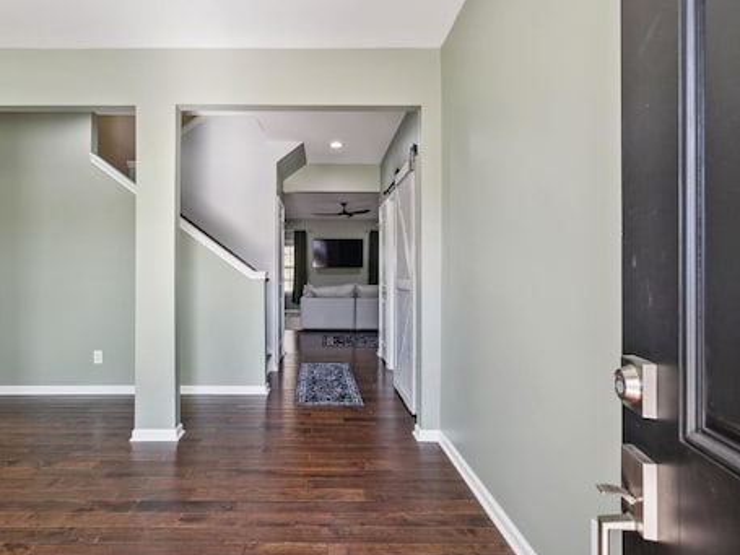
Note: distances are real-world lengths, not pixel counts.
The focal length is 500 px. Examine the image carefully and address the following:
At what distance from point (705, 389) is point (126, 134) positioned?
6.39 metres

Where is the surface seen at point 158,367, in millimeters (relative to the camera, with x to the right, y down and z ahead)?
(-1367, 575, 3158)

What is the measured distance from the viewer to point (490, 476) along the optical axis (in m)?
2.36

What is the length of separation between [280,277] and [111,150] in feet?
7.89

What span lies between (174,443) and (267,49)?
2585 mm

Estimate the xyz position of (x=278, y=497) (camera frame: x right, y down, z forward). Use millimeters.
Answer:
(-455, 1082, 2473)

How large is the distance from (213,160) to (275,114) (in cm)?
118

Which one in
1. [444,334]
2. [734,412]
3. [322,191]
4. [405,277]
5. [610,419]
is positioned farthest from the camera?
[322,191]

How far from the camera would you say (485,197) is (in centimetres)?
241

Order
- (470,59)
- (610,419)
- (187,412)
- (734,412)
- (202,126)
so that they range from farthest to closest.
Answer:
1. (202,126)
2. (187,412)
3. (470,59)
4. (610,419)
5. (734,412)

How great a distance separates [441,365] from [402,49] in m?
2.04

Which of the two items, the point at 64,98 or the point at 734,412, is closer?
the point at 734,412

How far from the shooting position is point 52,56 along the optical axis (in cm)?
305

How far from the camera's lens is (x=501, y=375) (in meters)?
2.20

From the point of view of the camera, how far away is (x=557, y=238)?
1.70m

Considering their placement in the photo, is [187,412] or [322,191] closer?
[187,412]

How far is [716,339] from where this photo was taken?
57 cm

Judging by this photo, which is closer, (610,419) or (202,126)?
(610,419)

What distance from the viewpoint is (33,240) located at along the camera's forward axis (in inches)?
165

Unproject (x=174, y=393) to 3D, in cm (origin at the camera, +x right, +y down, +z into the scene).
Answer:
(-128, 75, 320)

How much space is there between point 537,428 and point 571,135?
1.02 meters

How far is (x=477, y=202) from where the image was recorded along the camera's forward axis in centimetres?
253

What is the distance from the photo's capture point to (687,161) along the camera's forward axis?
605 millimetres
